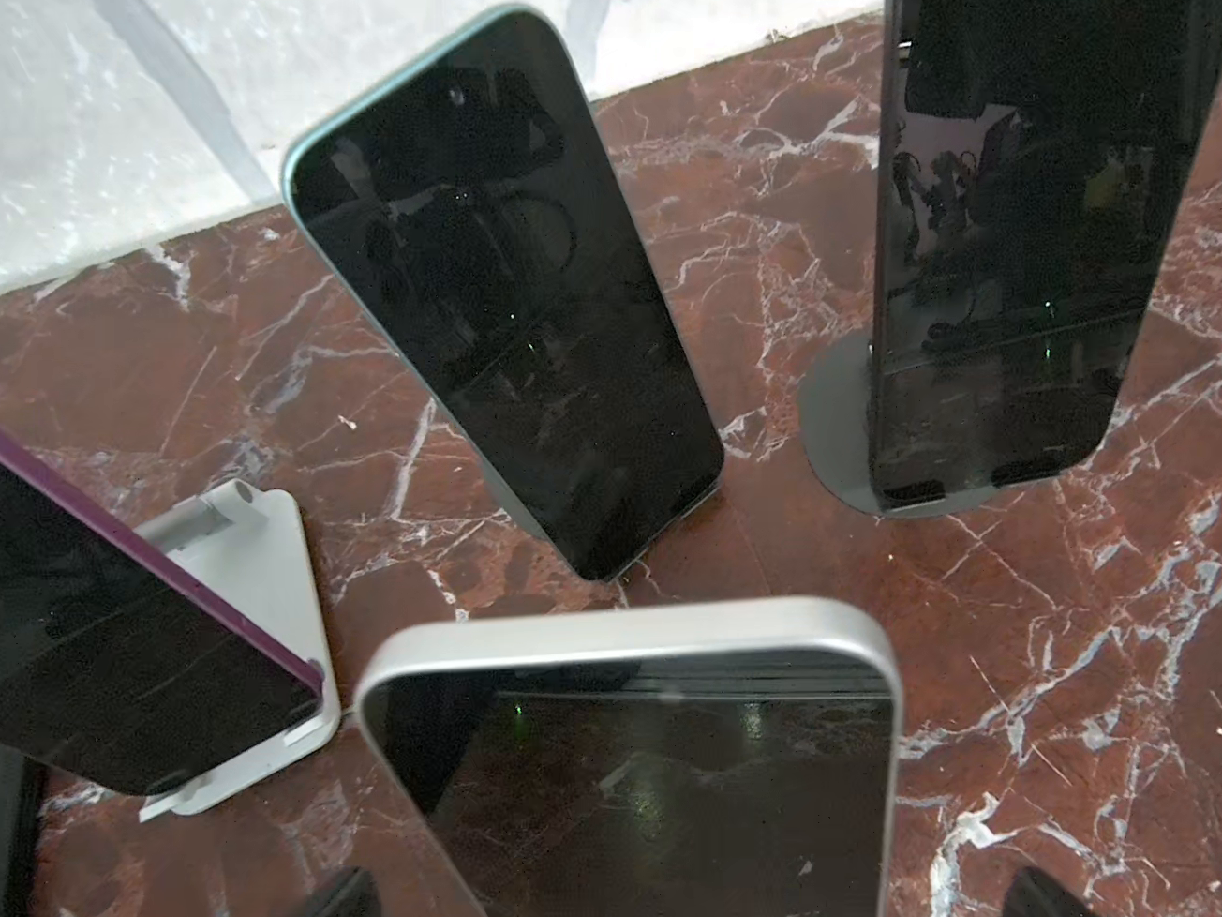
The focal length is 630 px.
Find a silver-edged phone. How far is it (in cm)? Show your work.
Location: (641, 844)
Edge pixels: (445, 854), (887, 854)
Apparent span = 887 − 445 = 442 px
Real span ≈ 6.9 cm
Depth = focal length × real span ÷ apparent span = 630 × 6.9 ÷ 442 = 9.8 cm
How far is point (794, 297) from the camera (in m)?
0.28
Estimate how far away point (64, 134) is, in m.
0.34
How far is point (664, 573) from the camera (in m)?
0.24
